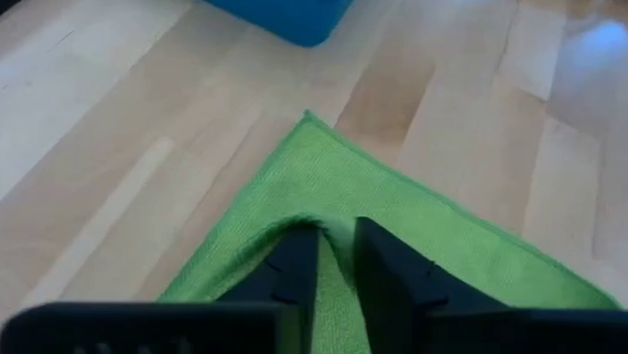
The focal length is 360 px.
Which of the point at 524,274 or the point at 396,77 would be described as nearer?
the point at 524,274

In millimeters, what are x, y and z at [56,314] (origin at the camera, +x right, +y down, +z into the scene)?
(-26, 14, 34)

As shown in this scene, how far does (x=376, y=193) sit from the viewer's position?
22.7cm

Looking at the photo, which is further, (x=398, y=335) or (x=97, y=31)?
(x=97, y=31)

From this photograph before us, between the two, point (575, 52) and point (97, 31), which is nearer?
point (97, 31)

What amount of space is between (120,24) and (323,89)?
0.15 m

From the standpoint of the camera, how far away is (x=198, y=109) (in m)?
0.23

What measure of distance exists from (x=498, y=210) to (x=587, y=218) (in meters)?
0.07

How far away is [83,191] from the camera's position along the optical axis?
0.20 m

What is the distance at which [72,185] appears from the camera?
19.9cm

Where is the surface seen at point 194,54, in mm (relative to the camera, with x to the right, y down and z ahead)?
(-85, -87, 251)

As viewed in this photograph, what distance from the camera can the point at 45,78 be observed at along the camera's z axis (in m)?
0.22

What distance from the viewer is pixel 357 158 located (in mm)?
235

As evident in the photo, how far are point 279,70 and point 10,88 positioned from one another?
172 mm

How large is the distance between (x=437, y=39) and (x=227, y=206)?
219mm

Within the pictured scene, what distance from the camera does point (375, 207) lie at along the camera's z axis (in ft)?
0.73

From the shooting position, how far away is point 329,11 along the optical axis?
24.1 cm

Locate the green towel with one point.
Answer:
(328, 232)
